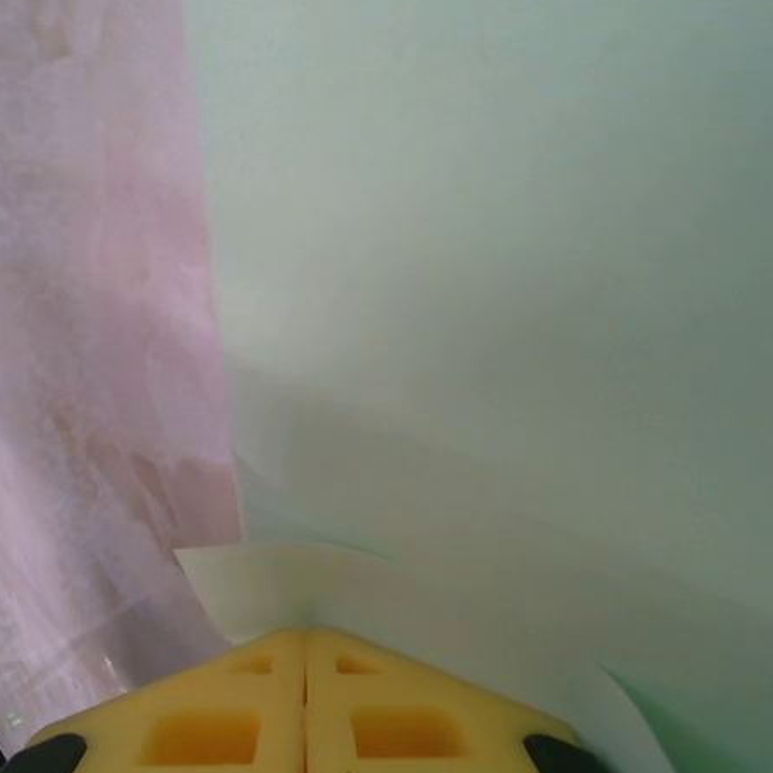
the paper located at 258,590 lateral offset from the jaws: Left: 7 mm.
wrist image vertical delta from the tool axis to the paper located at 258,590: Up: 8 mm.
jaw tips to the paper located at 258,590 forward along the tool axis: 5 mm.
